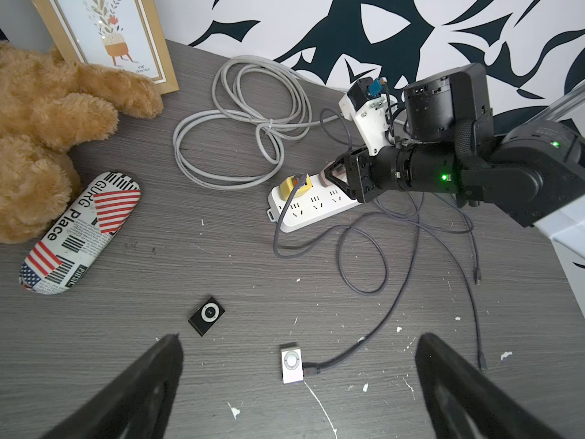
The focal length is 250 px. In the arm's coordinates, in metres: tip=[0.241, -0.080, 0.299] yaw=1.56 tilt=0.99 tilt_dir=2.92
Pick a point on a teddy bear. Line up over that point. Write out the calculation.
Teddy bear: pixel (21, 152)
Spot straight below the gripper: (233, 350)
Error right in the picture ≈ -0.259 m
Error up in the picture ≈ 0.181 m
Picture right, in the arm's axes = (cos(yaw), sin(yaw)) = (cos(1.56), sin(1.56)) = (0.011, 1.000)
Picture up, in the arm's axes = (-sin(yaw), cos(yaw)) = (-1.000, 0.011)
Move = error right × picture right + error up × picture up = -0.259 × (0.011, 1.000) + 0.181 × (-1.000, 0.011) = (-0.184, -0.257) m
New position = tip + move = (0.241, -0.080) + (-0.184, -0.257) = (0.057, -0.337) m
Length of the move = √((-0.184)² + (-0.257)²) = 0.316 m
Lined up to begin with (within 0.02 m)? 0.316 ≥ 0.02, so no
